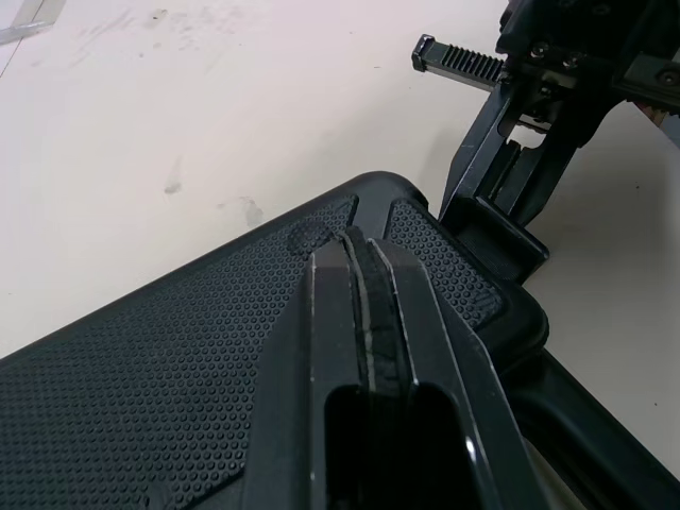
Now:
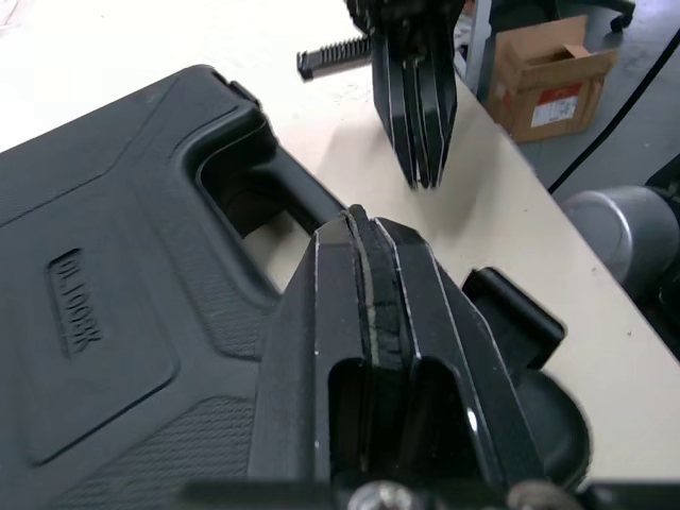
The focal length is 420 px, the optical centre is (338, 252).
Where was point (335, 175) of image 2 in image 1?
hidden
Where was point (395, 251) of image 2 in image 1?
on the gripper
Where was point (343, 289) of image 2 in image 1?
on the gripper
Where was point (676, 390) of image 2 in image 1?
out of view
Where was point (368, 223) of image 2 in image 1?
on the gripper
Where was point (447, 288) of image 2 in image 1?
on the gripper
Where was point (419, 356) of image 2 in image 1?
on the gripper
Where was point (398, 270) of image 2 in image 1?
on the gripper
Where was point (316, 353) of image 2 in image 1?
on the gripper
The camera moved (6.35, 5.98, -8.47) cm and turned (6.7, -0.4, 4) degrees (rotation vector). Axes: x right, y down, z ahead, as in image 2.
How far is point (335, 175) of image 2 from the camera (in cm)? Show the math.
Match in image 1: hidden, so can't triangulate
Estimated depth ≈ 25.3 cm
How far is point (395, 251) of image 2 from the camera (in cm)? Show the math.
Match in image 1: it moves with the camera, so can't triangulate
Estimated depth ≈ 7.4 cm
